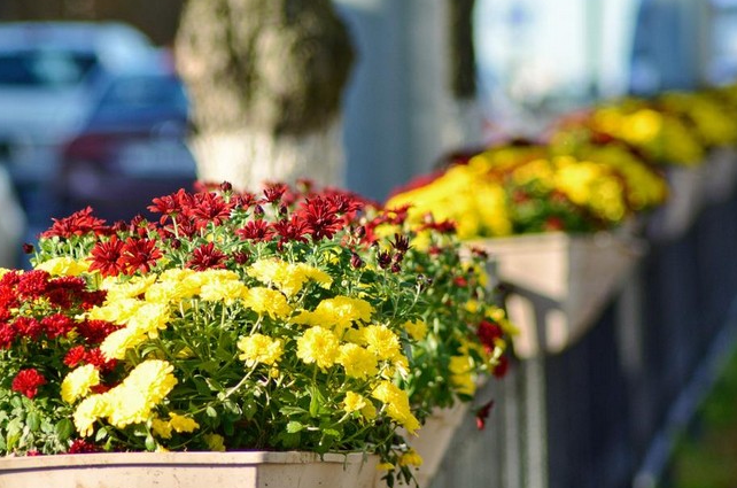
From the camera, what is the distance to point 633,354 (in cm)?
1332

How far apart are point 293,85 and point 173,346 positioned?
5754 mm

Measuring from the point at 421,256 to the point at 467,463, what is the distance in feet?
4.45

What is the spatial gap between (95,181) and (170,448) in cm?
2519

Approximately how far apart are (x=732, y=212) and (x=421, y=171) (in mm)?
12982

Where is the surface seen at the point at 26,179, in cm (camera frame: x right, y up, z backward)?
(-325, 61, -3712)

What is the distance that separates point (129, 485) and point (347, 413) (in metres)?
0.33

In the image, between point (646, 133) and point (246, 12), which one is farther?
point (646, 133)

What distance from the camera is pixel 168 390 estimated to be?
15.0 ft

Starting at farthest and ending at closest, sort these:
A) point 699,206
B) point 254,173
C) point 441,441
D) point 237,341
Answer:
point 699,206
point 254,173
point 441,441
point 237,341

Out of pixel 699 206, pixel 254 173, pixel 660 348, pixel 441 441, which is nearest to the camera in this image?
pixel 441 441

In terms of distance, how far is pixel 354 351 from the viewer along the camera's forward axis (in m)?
4.80

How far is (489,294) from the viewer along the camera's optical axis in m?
6.94

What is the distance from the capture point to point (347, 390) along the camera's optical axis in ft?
15.9

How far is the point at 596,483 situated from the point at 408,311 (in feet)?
19.2

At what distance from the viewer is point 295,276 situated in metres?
5.00

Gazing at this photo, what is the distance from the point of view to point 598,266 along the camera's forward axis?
9.69 m

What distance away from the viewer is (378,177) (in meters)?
11.0

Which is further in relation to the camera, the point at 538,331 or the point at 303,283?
the point at 538,331

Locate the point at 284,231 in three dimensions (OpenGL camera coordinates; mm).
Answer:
(-115, 17, -5347)

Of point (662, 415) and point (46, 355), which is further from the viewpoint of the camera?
point (662, 415)

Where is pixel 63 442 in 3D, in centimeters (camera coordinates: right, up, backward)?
(-37, -24, -475)

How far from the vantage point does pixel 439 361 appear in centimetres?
589
